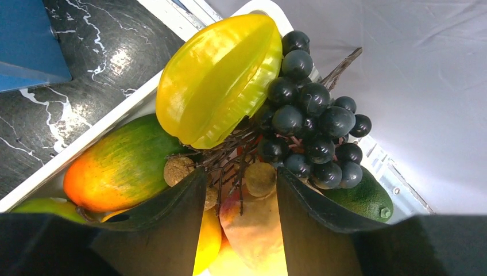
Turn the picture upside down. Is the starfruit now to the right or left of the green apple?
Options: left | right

left

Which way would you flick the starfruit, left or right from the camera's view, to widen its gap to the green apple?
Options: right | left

right

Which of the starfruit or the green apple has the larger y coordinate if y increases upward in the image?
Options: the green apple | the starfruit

the starfruit

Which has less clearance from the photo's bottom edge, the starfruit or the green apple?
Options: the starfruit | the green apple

the green apple

